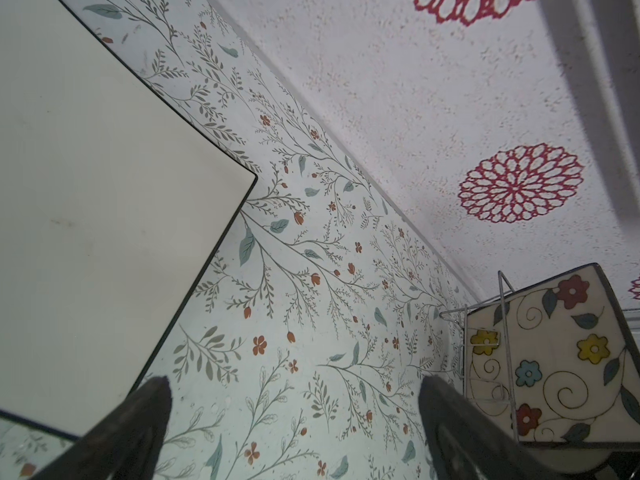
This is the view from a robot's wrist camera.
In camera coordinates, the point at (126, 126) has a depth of 19.8 cm.
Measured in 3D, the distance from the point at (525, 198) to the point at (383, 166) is 25.8 cm.
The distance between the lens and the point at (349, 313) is 35.7 cm.
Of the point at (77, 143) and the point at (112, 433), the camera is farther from the point at (77, 143).
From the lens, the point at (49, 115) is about 16.6 cm away.
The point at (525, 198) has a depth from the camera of 52.4 cm.
